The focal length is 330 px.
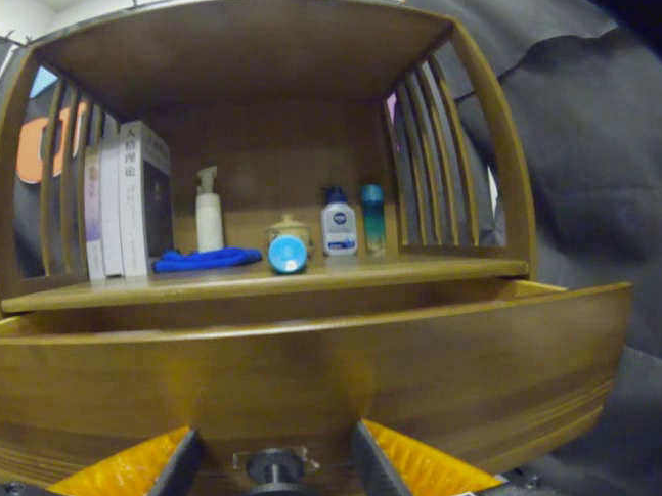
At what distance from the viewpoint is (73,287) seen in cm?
29.2

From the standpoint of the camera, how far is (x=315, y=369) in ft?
0.418

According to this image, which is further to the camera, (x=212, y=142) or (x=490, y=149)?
(x=490, y=149)

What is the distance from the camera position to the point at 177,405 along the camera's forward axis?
0.114 metres

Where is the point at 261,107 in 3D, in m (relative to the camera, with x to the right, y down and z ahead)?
(-0.122, -0.324, 0.588)

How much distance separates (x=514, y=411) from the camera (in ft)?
0.511

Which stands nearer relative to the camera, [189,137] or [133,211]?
[133,211]

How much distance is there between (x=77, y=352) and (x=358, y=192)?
22.25 inches

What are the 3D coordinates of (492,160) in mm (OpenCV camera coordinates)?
(523, -339, 926)

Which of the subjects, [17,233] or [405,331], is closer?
[405,331]

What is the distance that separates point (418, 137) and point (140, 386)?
0.528 metres

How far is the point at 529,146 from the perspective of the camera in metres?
0.732

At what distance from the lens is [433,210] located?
48.8 centimetres

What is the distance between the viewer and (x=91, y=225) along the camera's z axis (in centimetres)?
38.3

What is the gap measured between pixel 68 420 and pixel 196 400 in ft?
0.254

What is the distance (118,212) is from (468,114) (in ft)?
3.422

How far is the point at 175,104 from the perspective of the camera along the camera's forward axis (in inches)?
20.88

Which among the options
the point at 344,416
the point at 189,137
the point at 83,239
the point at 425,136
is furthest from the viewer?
the point at 189,137

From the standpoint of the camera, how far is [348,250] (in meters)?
0.578

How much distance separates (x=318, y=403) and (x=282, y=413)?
0.017m

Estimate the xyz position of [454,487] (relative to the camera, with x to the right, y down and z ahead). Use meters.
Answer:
(0.046, 0.085, 0.073)

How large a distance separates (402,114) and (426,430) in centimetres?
55.4

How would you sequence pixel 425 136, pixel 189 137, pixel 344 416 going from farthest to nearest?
pixel 189 137
pixel 425 136
pixel 344 416
